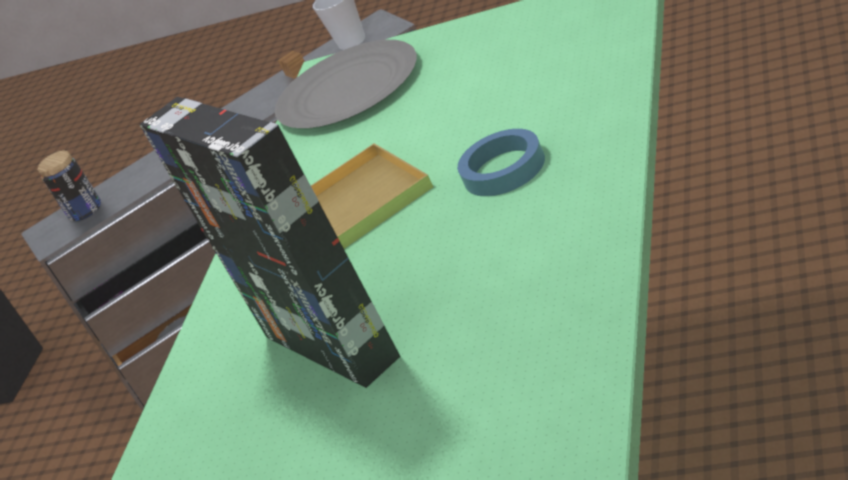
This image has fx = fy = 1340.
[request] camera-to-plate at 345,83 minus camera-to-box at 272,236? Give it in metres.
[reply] 0.68 m
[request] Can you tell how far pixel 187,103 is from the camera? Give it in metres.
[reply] 1.37 m
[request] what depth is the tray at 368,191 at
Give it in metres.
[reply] 1.70 m
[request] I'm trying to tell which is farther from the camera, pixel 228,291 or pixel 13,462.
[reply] Pixel 13,462
